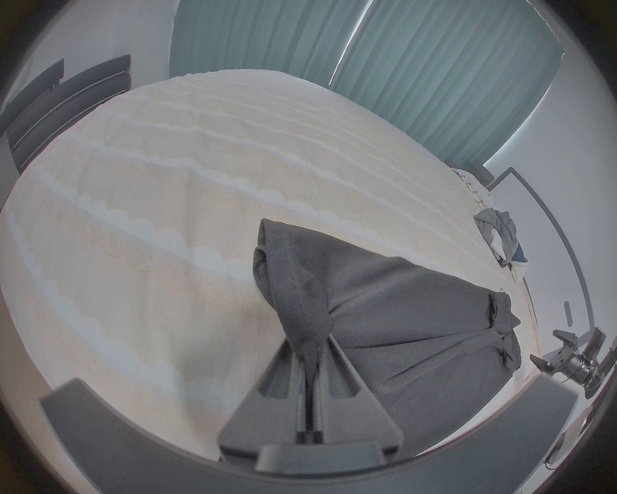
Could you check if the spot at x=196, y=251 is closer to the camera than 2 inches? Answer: No.
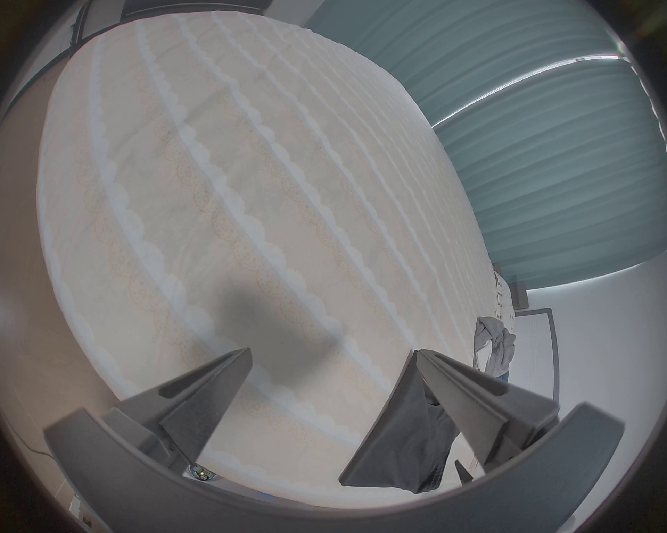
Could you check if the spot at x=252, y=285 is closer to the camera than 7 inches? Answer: Yes.
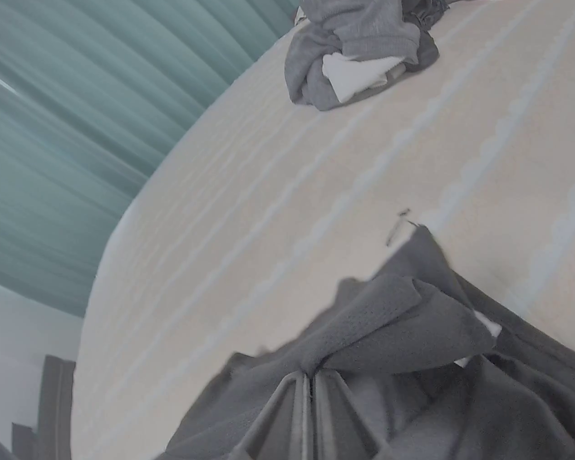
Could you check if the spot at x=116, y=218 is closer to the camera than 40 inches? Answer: No.
